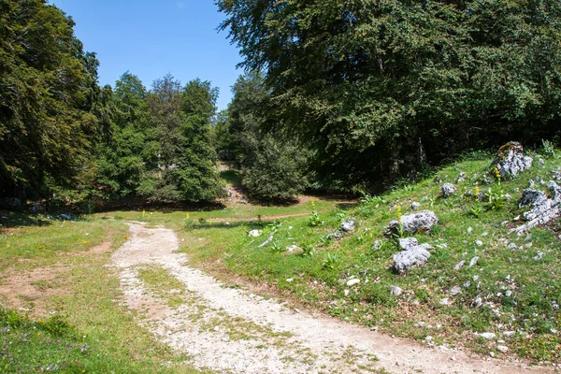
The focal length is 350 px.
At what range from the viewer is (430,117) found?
46.1ft

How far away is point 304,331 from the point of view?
20.3 ft

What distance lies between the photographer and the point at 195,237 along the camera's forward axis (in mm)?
18641

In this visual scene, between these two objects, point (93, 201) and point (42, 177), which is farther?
point (93, 201)

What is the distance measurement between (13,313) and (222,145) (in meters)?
61.4

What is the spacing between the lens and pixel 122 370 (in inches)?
169

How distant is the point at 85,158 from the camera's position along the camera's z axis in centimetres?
2450

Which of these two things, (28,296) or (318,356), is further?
(28,296)

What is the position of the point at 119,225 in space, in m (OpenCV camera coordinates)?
(-11.09, 2.67, 23.83)

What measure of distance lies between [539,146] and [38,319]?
16.5m

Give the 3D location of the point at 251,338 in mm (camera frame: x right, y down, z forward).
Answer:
(-505, 2606, 5941)

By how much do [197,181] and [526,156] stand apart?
35851 mm

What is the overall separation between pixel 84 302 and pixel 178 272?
11.9 feet

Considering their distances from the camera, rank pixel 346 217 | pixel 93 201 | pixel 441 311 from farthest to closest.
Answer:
1. pixel 93 201
2. pixel 346 217
3. pixel 441 311

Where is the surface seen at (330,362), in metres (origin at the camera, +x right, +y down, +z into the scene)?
(0.72, 2.51, 4.95)

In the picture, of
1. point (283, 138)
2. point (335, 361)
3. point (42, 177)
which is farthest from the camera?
point (42, 177)

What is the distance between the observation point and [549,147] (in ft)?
32.3

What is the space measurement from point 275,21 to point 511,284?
12.7 meters

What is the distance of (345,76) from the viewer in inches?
666

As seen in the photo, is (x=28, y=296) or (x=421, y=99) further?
(x=421, y=99)

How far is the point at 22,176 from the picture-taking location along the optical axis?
20.4 metres

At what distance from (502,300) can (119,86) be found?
51.2 metres

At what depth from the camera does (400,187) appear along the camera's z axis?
13422 mm
